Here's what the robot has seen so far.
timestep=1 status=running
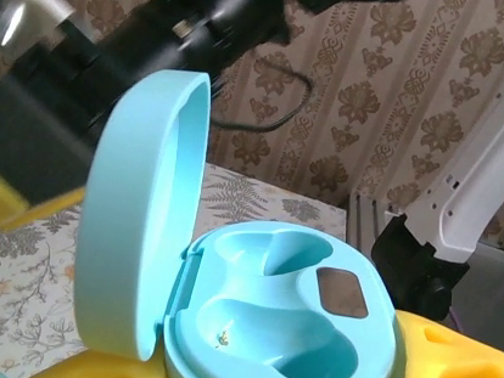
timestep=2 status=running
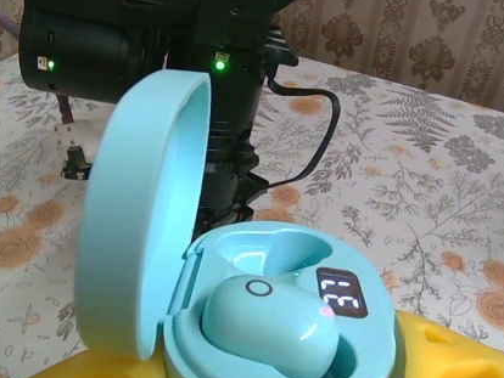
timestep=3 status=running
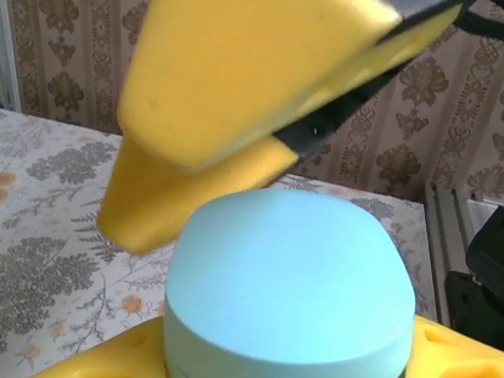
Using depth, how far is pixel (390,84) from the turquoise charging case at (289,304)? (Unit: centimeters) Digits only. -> 65.0
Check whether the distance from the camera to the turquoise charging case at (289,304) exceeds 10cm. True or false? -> False.
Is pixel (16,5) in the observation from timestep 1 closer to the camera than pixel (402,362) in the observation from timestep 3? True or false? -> False.
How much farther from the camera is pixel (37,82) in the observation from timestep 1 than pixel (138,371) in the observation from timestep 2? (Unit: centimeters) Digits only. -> 13.7
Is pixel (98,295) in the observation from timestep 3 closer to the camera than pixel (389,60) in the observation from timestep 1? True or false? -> True.
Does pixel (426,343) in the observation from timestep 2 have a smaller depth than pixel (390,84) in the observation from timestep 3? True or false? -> True.
